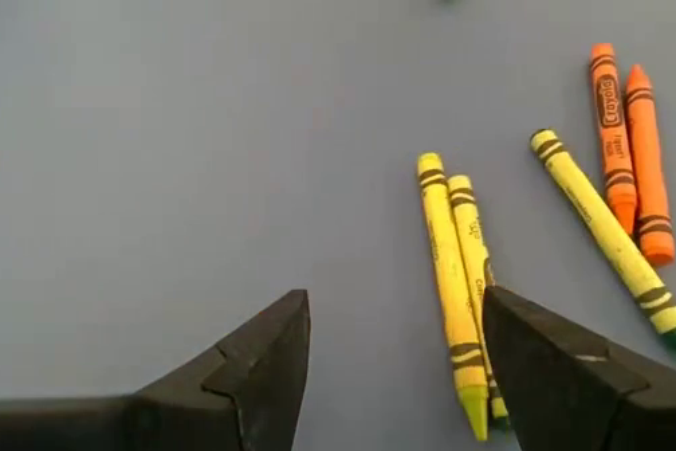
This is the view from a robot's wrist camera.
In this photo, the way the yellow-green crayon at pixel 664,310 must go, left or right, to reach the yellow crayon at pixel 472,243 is left.
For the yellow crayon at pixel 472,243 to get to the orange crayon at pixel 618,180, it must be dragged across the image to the right.
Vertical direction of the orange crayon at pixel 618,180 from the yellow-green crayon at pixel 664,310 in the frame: up
